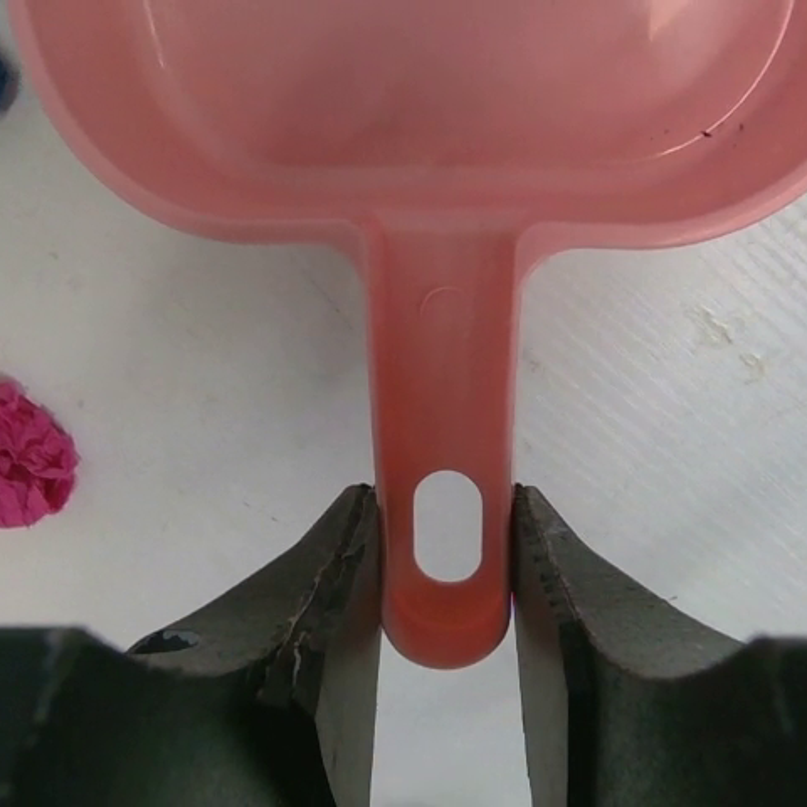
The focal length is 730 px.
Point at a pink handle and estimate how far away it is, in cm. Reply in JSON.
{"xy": [441, 273], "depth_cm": 11.4}
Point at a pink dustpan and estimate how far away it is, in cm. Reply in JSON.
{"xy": [466, 135], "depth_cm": 14.6}
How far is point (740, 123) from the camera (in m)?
0.14
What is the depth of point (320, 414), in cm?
19.0
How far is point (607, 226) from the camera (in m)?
0.11
